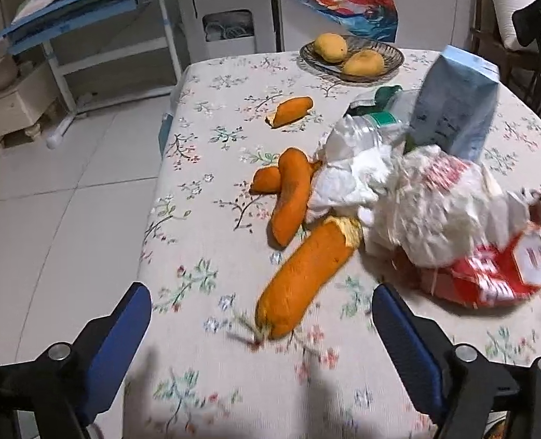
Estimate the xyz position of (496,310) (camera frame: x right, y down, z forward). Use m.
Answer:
(0.156, 0.065, 0.174)

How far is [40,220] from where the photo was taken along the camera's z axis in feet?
2.839

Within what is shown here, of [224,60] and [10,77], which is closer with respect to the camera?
[224,60]

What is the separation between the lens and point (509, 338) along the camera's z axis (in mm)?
159

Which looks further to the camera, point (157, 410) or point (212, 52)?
point (212, 52)

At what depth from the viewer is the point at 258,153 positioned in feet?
0.979

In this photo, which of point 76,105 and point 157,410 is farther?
point 76,105

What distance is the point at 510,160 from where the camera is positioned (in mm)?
272

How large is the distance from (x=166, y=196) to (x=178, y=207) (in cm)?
1.9

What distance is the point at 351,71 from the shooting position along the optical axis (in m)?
0.376

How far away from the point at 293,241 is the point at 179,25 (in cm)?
124.2

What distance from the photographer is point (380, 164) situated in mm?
220

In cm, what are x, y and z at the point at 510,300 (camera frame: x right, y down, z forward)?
(15.3, 5.4, 15.7)

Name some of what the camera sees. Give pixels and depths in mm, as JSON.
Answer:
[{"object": "pale blue carton", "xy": [453, 108], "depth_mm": 175}, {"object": "crumpled red-and-white wrapper", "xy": [495, 269], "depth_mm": 174}, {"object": "floral tablecloth", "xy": [209, 388], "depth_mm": 162}]

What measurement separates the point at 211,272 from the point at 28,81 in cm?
146.9

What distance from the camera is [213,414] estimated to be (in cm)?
15.1

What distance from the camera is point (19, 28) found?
0.742m

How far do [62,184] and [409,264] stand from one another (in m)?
1.155
